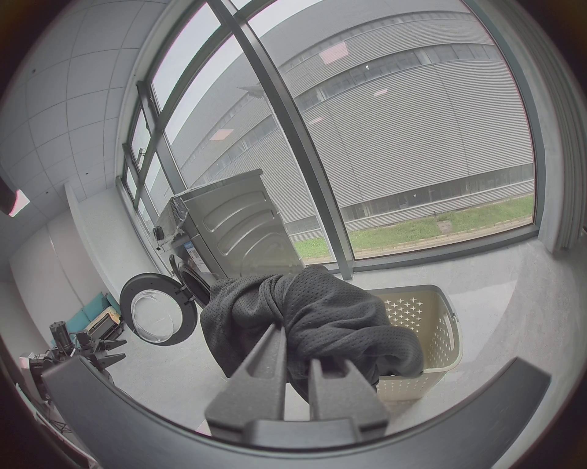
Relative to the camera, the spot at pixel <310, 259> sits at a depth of 1235 mm.
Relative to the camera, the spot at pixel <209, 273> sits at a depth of 421 mm.
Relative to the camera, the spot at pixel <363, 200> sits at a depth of 880 mm.
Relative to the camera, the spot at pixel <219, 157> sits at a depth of 1167 mm.
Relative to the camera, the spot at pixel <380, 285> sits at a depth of 853 mm.
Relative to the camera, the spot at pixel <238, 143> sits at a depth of 1026 mm.
